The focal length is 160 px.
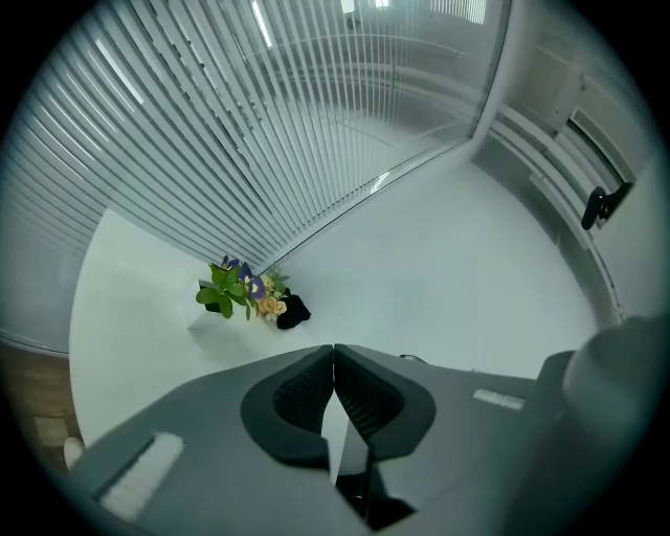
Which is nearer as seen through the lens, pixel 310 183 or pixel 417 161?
pixel 310 183

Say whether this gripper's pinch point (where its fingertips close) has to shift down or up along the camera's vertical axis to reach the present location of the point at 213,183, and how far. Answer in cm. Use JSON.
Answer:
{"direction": "up", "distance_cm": 23.1}

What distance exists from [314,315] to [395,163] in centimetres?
85.2

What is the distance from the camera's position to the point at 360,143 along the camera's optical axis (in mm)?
439

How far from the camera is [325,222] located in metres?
0.601

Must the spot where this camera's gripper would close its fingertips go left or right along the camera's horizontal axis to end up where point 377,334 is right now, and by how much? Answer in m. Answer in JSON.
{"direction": "right", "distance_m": 0.192}

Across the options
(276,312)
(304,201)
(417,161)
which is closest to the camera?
(276,312)

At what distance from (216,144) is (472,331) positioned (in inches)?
46.51

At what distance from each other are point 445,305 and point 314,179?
2.722ft

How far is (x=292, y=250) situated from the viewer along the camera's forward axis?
1.919ft

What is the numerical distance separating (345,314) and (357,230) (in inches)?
18.42

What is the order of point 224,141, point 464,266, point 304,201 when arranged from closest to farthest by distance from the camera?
1. point 224,141
2. point 304,201
3. point 464,266

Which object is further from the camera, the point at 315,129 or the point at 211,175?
the point at 315,129

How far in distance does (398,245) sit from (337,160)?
573 mm

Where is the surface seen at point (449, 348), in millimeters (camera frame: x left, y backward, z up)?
(-563, -630, -408)

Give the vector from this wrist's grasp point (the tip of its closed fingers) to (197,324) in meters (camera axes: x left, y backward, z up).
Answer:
(0.233, -0.088, -0.041)

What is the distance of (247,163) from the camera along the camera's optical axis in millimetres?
290

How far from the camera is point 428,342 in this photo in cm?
66.0

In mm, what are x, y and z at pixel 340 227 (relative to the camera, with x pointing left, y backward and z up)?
(-21, -673, 167)

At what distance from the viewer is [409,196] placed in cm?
91.4

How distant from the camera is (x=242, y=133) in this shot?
0.232m

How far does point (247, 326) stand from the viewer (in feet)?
1.189

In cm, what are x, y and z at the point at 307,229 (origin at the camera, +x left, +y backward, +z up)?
(11.2, -59.9, 14.1)

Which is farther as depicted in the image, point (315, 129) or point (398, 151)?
point (398, 151)

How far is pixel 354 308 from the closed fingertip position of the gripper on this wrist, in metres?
0.687

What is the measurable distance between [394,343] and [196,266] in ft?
2.673

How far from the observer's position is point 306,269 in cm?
77.2
